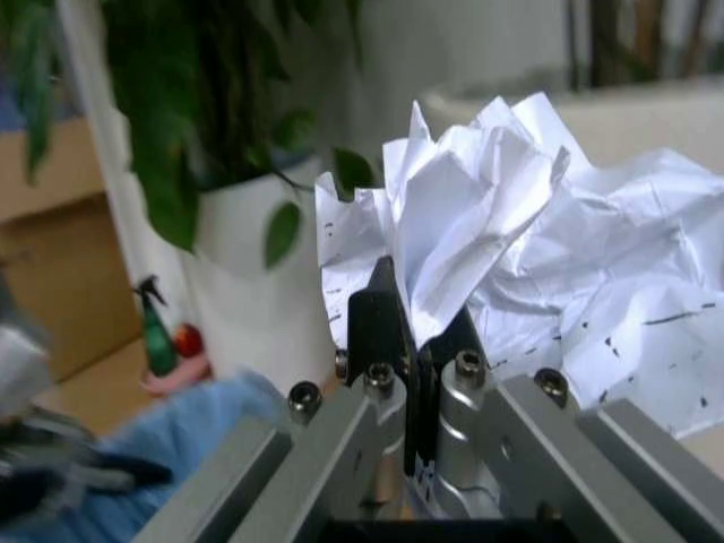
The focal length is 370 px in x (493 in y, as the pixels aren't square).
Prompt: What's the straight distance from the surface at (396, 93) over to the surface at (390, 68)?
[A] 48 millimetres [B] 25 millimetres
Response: A

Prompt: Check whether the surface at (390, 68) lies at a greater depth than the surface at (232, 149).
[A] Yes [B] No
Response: A

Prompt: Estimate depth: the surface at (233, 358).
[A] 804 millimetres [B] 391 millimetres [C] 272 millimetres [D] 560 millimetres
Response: A

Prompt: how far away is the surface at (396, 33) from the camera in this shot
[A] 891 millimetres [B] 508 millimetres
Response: A

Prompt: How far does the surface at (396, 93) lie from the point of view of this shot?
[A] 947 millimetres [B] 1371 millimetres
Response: A

